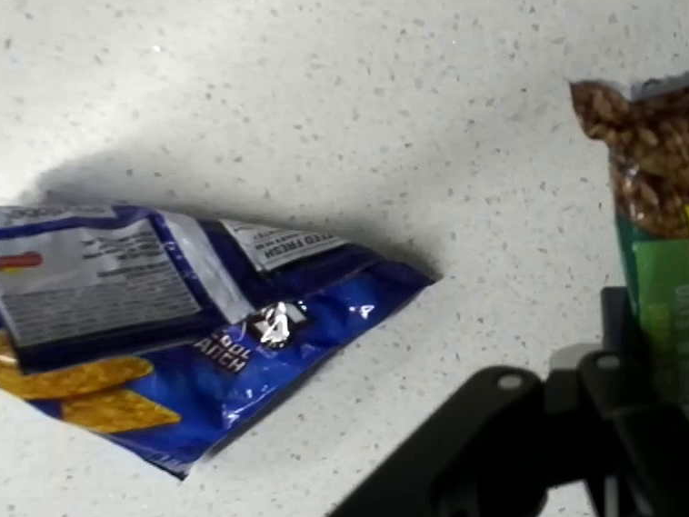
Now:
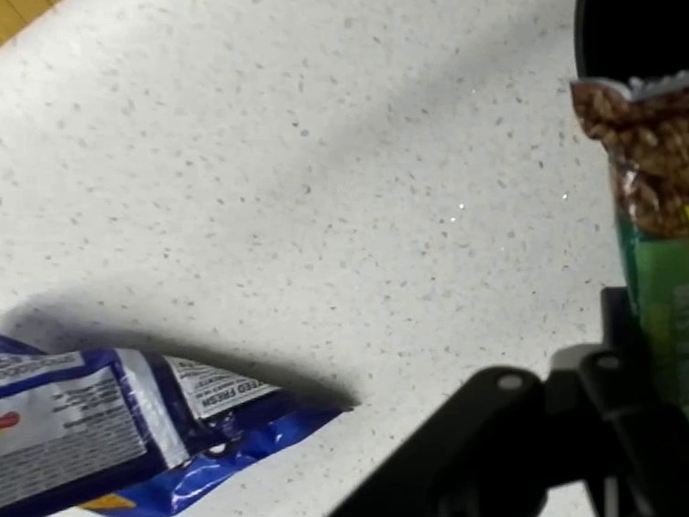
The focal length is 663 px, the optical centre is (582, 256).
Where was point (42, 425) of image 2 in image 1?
[70, 270]
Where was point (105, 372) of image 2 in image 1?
[143, 224]
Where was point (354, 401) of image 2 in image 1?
[436, 272]
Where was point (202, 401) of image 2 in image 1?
[264, 252]
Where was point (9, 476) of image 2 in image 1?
[33, 315]
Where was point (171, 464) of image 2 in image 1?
[233, 320]
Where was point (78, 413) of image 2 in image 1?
[114, 263]
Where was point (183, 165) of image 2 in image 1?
out of view
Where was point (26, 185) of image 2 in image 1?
[41, 17]
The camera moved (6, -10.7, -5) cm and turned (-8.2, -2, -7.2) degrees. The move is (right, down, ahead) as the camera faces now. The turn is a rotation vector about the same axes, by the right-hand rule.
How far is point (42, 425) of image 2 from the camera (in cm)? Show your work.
Same point in image 1: (70, 270)
Lens distortion: small
Without the rotation = (70, 270) rotated by (8.2, 2, 7.2) degrees = (107, 113)
Parallax in y = 113 - 425 = -312 px
Pixels from centre = 113 - 256 = -143 px
Depth = (focal length * move down - pixels from centre * move ahead) / parallax = (663 * (-10.7) - (-143) * (-5)) / (-312) = (-7094.1 - 715) / (-312) = -7809.1 / (-312) = 25.0 cm
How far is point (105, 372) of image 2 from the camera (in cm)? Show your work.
Same point in image 1: (143, 224)
Lens distortion: small
Without the rotation = (143, 224) rotated by (8.2, 2, 7.2) degrees = (179, 76)
Parallax in y = 76 - 372 = -296 px
Pixels from centre = 76 - 256 = -180 px
Depth = (focal length * move down - pixels from centre * move ahead) / parallax = (663 * (-10.7) - (-180) * (-5)) / (-296) = (-7094.1 - 900) / (-296) = -7994.1 / (-296) = 27.0 cm
